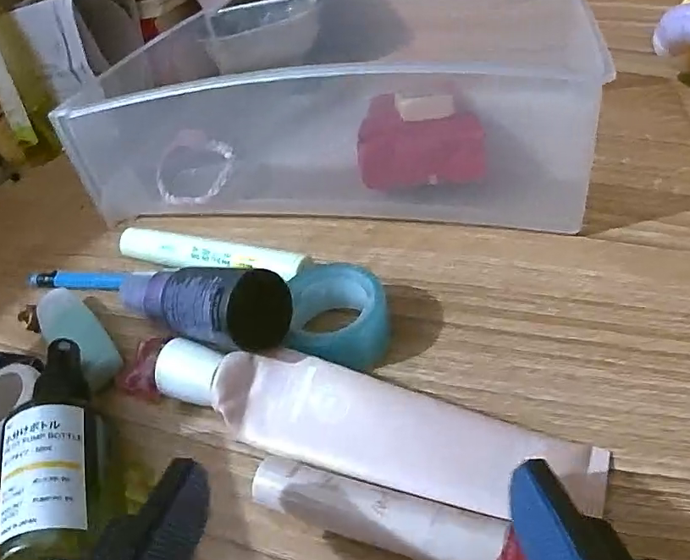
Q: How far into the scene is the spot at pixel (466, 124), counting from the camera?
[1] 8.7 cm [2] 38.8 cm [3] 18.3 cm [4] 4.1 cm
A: [3]
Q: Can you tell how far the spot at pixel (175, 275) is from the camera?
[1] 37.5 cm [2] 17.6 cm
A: [2]
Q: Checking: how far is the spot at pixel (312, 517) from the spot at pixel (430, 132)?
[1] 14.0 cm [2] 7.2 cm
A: [1]
